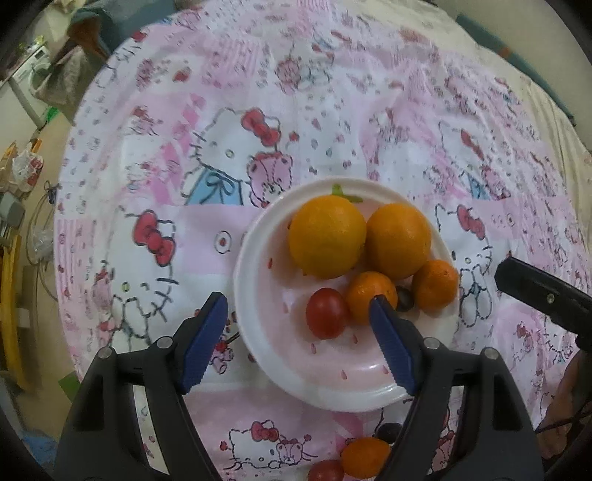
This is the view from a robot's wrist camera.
Need the farther of the cloth located at (226,104) and the red fruit located at (328,313) from the camera.
Answer: The cloth
please estimate depth for the small orange located at (365,286)
Answer: 6.2 inches
the red fruit located at (328,313) how wide
Answer: 1.3 inches
